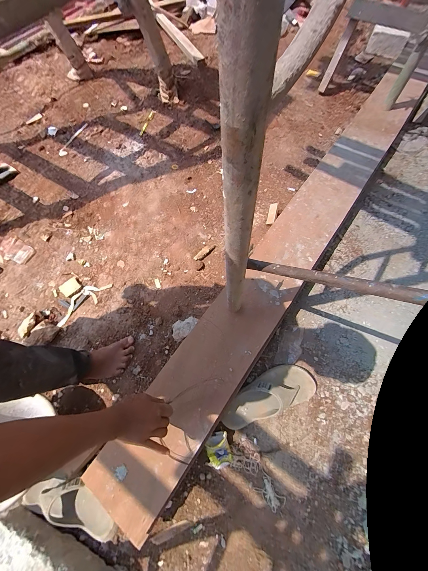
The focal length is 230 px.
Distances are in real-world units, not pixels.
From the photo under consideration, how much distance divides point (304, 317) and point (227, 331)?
1.032ft

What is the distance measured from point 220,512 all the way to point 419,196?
1374mm

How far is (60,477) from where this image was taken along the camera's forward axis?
0.67 metres

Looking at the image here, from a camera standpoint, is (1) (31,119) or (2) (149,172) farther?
(1) (31,119)

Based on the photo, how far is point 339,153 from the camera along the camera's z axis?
939mm

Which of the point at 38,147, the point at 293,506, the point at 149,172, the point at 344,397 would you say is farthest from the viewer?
the point at 38,147

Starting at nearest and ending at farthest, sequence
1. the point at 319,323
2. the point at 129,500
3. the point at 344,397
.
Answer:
the point at 129,500, the point at 344,397, the point at 319,323

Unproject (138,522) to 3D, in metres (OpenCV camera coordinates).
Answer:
(-0.170, 0.535, 0.512)

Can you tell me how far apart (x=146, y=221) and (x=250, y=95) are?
87.5cm

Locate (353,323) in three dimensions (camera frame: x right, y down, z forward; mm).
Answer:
(487, 132, 795)

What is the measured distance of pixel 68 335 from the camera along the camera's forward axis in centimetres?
83.8

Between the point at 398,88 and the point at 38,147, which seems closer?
the point at 398,88

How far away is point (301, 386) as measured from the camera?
2.317 ft

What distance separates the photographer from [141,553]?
1.945 feet

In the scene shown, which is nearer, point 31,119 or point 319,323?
point 319,323

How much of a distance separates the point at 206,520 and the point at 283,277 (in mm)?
718

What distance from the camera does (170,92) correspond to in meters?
1.23

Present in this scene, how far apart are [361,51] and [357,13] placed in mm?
657

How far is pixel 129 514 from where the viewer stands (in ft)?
1.70

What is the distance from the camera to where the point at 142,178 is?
1065 millimetres

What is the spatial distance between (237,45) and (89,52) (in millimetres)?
2292

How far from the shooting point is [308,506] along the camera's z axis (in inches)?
24.01

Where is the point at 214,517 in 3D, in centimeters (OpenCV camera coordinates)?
(0.1, 63.4, 62.1)
